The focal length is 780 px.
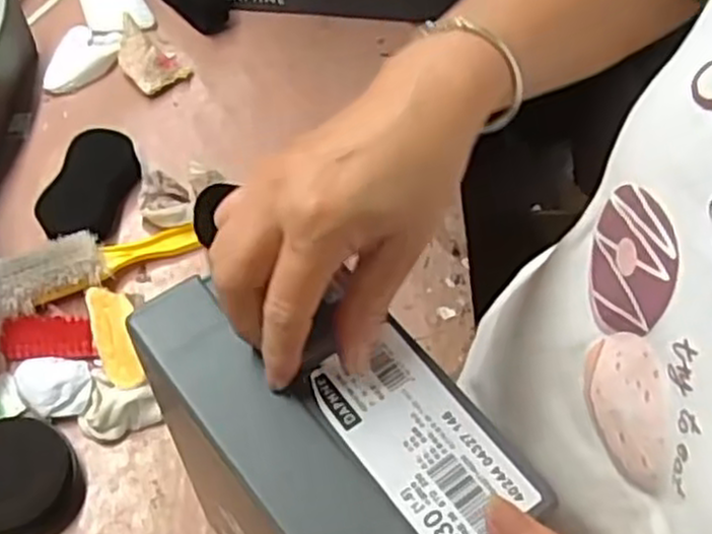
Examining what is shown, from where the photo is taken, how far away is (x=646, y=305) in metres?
0.283

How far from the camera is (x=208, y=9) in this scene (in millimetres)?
913

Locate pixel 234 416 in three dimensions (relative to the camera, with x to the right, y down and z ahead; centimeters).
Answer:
(-5.2, 6.4, 32.8)

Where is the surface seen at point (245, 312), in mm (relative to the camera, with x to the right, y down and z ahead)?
(-46, 19, 322)

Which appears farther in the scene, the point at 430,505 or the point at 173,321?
the point at 173,321

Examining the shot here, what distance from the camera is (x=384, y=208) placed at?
306 millimetres

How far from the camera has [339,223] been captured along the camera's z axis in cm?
29.6

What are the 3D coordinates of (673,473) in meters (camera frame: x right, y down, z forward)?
(0.105, 0.069, 0.266)

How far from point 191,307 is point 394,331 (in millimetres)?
93

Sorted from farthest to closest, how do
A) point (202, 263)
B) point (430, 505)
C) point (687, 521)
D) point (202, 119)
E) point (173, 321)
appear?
point (202, 119)
point (202, 263)
point (173, 321)
point (430, 505)
point (687, 521)

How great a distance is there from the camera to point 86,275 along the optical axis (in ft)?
2.200

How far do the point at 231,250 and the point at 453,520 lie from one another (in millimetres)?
139

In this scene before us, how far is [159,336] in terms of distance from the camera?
343 millimetres

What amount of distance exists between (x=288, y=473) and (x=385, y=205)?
0.116 m

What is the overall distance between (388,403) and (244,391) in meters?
0.062

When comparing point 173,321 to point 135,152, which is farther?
point 135,152

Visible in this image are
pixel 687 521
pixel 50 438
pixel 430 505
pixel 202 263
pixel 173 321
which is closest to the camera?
pixel 687 521

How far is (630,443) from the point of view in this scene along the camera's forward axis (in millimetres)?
295

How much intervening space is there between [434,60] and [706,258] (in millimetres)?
132

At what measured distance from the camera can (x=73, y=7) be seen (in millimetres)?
929

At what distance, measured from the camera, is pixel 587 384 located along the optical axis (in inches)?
12.66

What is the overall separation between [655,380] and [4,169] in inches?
27.34

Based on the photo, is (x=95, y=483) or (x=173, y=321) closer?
(x=173, y=321)
